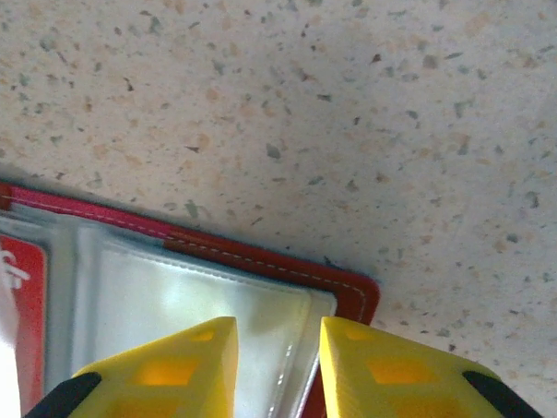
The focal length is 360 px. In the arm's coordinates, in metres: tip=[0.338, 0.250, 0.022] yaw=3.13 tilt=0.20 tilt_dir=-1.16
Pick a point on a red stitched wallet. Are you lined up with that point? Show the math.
Red stitched wallet: at (355, 291)
Where the gripper would land: (279, 325)
Error right in the picture ≈ 0.020 m
Error up in the picture ≈ 0.010 m
Picture right, in the arm's axes = (cos(yaw), sin(yaw)) = (cos(3.13), sin(3.13)) = (-1.000, 0.012)
Picture up, in the arm's axes = (-sin(yaw), cos(yaw)) = (-0.012, -1.000)
Move = error right · picture right + error up · picture up = 0.020 · (-1.000, 0.012) + 0.010 · (-0.012, -1.000) = (-0.020, -0.010) m
Target = tip + move = (0.338, 0.250) + (-0.020, -0.010) = (0.318, 0.240) m
Distance to move = √((-0.020)² + (-0.010)²) = 0.022 m
Lined up (within 0.02 m)? 0.022 ≥ 0.02, so no
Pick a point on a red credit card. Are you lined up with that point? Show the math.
Red credit card: at (25, 258)
Where the gripper would land: (279, 325)
Error right in the picture ≈ -0.065 m
Error up in the picture ≈ 0.020 m
Picture right, in the arm's axes = (cos(yaw), sin(yaw)) = (cos(3.13), sin(3.13)) = (-1.000, 0.012)
Picture up, in the arm's axes = (-sin(yaw), cos(yaw)) = (-0.012, -1.000)
Move = error right · picture right + error up · picture up = -0.065 · (-1.000, 0.012) + 0.020 · (-0.012, -1.000) = (0.065, -0.021) m
Target = tip + move = (0.338, 0.250) + (0.065, -0.021) = (0.403, 0.229) m
Distance to move = √(0.065² + (-0.021)²) = 0.068 m
Lined up (within 0.02 m)? 0.068 ≥ 0.02, so no
